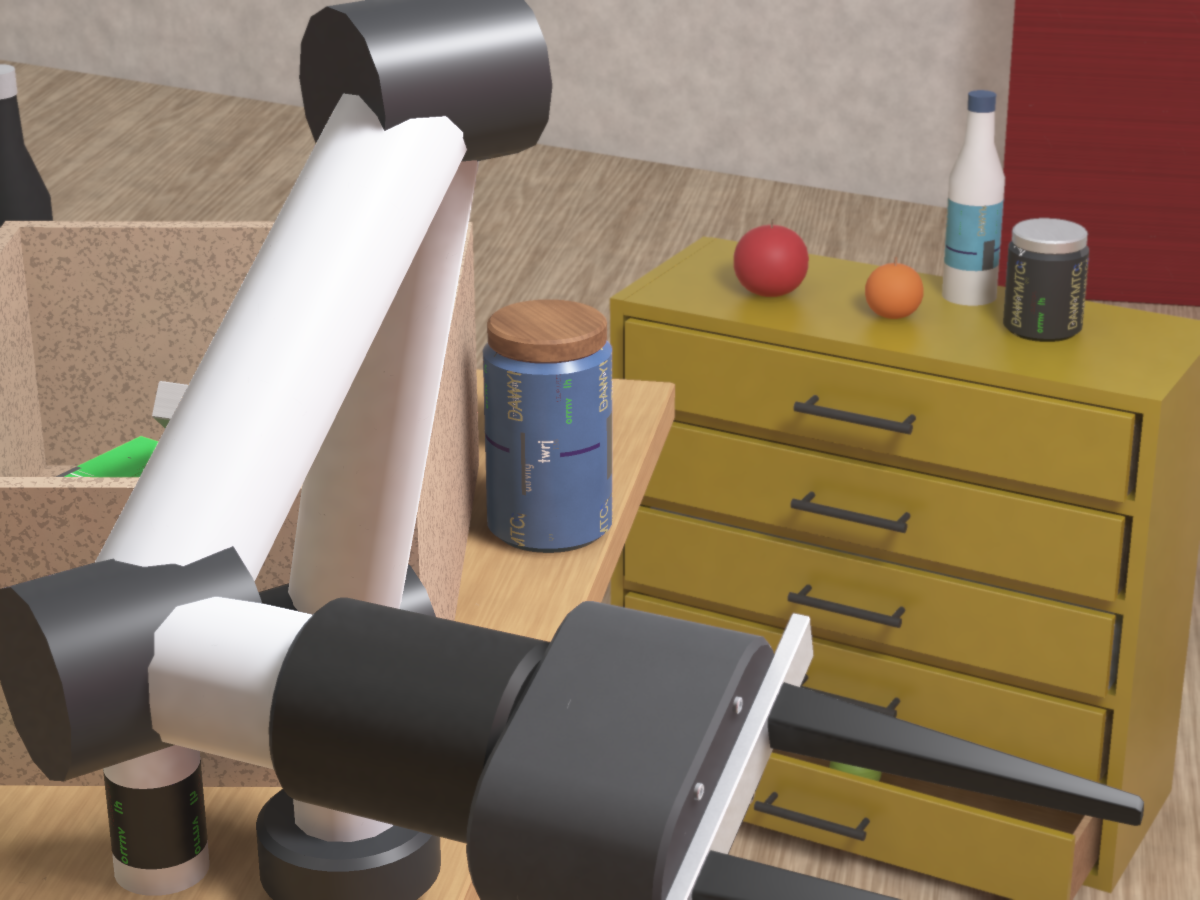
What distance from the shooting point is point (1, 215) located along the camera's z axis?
1.620m

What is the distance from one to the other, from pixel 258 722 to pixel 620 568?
200.7 cm

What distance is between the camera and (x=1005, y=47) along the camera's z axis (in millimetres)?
4557

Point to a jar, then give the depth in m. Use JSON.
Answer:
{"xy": [548, 425], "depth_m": 1.405}

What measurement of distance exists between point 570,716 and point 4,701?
22.49 inches

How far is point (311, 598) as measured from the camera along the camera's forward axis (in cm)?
103.5

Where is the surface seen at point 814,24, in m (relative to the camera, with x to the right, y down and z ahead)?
(0.433, -0.860, 4.734)

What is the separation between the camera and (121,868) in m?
1.120

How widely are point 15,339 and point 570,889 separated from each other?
90.5 cm

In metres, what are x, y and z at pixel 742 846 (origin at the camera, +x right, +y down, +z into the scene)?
(0.162, 0.451, 2.664)

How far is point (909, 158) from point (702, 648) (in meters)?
4.125

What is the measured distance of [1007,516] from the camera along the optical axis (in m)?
2.453

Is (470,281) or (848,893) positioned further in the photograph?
(470,281)

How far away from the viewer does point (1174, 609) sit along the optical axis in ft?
8.470

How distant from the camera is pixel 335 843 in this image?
1096mm

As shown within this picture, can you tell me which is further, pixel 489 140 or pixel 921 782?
pixel 921 782

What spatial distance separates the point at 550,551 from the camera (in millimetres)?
1444

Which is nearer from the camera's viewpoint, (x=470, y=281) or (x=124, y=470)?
(x=124, y=470)
